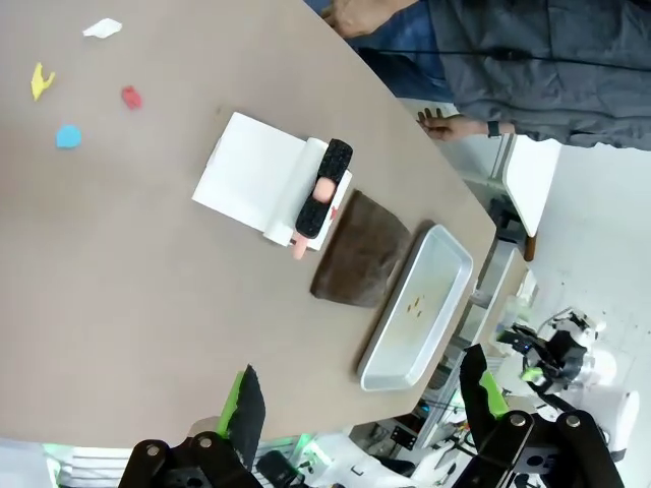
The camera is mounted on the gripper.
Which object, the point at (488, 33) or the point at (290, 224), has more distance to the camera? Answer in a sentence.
Between the point at (488, 33) and the point at (290, 224), the greater distance from the camera belongs to the point at (488, 33).
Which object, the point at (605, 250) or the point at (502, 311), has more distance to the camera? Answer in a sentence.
Between the point at (605, 250) and the point at (502, 311), the greater distance from the camera belongs to the point at (605, 250).
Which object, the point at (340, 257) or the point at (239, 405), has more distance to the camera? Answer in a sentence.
Between the point at (340, 257) and the point at (239, 405), the greater distance from the camera belongs to the point at (340, 257).
